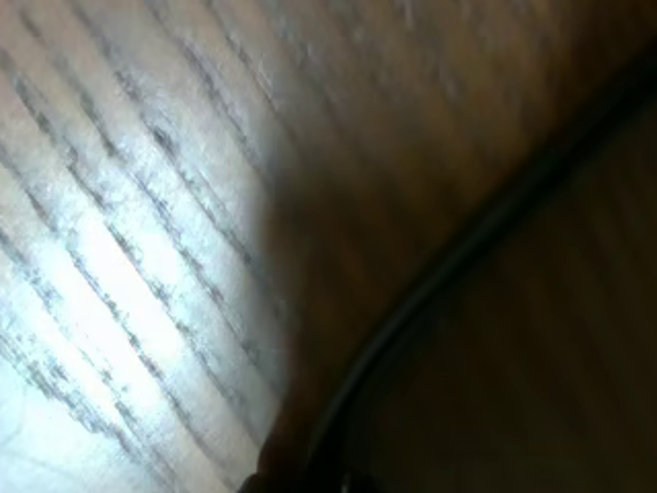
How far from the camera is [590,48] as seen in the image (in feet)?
0.239

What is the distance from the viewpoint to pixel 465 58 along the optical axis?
0.242 feet

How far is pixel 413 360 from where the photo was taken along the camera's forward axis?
8.5 cm

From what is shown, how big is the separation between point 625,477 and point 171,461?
6.3cm

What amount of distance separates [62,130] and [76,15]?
0.013 metres

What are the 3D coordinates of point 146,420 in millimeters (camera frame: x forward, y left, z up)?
(91, 25, -24)

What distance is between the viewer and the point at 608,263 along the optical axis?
3.16 inches

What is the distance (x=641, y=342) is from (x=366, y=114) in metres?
0.044

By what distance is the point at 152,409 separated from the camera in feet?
0.296

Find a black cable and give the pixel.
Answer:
[534, 194]

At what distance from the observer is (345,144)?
7.7 centimetres

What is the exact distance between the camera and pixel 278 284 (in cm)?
8.3

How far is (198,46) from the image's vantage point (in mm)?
75

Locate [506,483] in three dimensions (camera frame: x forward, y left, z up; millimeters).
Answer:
(91, -24, -33)

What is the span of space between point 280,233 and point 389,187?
0.046ft
